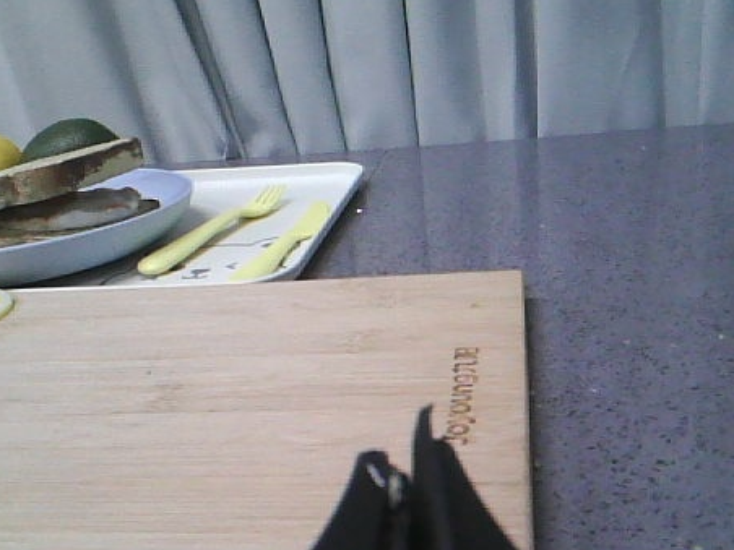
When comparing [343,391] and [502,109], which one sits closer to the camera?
[343,391]

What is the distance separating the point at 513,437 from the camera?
0.873 ft

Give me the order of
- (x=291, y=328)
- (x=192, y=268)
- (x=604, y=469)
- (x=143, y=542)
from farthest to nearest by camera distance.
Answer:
(x=192, y=268) → (x=291, y=328) → (x=604, y=469) → (x=143, y=542)

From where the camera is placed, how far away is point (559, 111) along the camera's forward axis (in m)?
0.73

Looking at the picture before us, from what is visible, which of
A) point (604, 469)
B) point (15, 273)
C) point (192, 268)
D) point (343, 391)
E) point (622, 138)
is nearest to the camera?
point (604, 469)

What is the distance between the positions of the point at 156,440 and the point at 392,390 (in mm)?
88

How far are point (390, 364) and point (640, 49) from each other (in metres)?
0.51

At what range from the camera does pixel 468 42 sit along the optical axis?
730 mm

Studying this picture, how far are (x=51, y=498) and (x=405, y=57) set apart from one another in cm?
56.1

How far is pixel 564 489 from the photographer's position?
10.40 inches

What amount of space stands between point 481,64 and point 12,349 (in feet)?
1.65

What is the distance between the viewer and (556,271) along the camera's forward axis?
1.440 feet

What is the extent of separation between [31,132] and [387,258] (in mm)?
508

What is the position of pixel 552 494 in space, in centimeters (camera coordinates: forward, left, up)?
(26.3, -6.2, -7.3)

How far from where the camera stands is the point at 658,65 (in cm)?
71.1

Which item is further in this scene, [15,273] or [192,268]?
[192,268]

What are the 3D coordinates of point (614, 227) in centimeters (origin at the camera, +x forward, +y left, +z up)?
(49.6, -15.5, 2.9)

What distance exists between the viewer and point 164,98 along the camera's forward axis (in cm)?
80.0

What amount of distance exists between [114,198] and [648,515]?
15.27 inches

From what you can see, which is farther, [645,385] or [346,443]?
[645,385]

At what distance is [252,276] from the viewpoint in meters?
0.46

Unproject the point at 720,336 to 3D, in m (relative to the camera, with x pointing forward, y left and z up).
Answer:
(0.349, -0.156, -0.027)

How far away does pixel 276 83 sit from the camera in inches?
30.33
